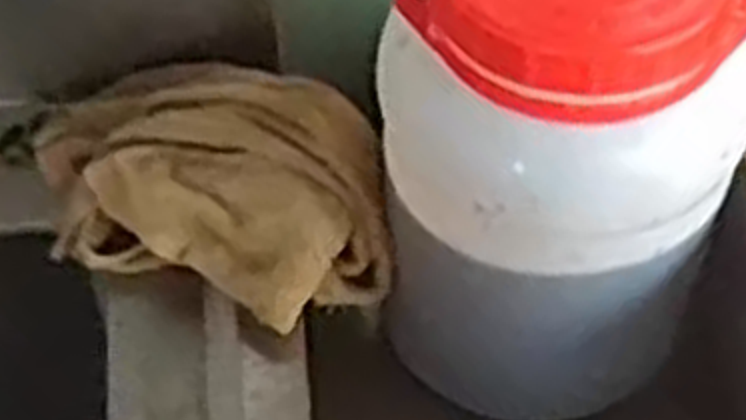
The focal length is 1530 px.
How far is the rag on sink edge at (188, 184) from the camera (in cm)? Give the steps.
Opposite edges: (31, 153), (381, 153)
True span ≈ 18.2 cm
Span in the image = 381 - 31 = 350 px
Depth = focal length · true span / span in the image = 1530 · 18.2 / 350 = 79.6 cm
